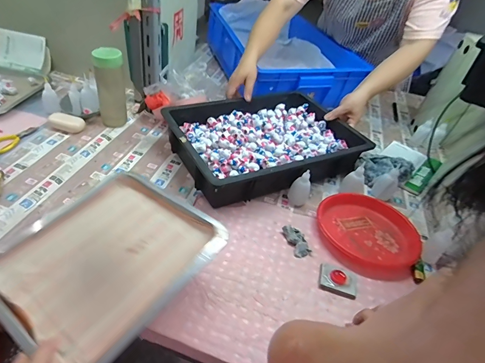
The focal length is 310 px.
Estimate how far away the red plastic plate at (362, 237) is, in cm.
65.9
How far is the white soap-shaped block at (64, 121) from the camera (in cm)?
81.6
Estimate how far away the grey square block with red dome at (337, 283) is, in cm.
57.2
